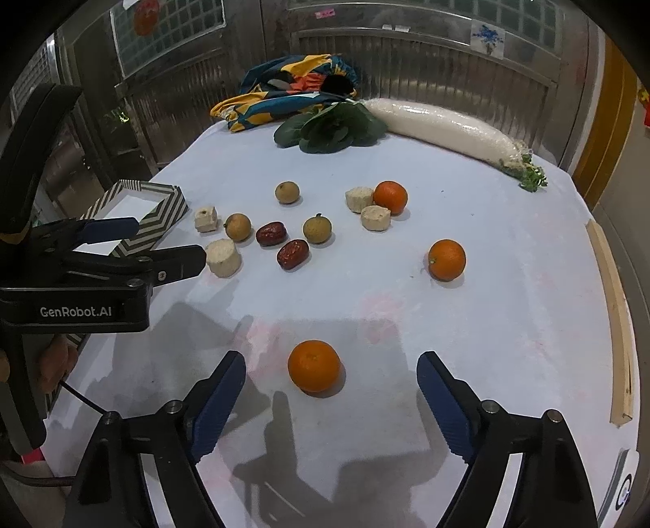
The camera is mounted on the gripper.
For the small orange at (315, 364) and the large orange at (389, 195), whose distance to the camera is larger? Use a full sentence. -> Comparing the large orange at (389, 195) and the small orange at (315, 364), the more distant object is the large orange.
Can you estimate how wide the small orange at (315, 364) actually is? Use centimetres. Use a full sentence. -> In reality, the small orange at (315, 364) is 3.1 cm wide.
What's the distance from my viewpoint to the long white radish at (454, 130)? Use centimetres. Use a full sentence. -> The long white radish at (454, 130) has a depth from the camera of 29.5 cm.
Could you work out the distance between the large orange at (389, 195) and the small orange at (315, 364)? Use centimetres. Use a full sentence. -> The real-world distance between the large orange at (389, 195) and the small orange at (315, 364) is approximately 16.8 cm.
